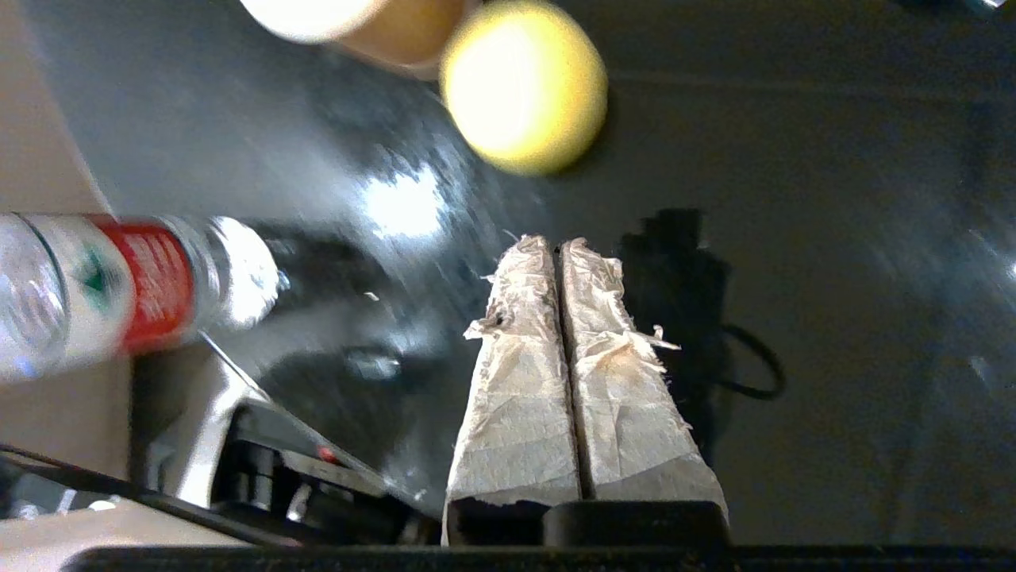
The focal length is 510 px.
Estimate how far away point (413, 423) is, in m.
0.293
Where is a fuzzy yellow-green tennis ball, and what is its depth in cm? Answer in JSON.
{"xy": [524, 72], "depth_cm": 19.9}
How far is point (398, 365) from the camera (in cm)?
29.4
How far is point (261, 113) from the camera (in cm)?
31.4
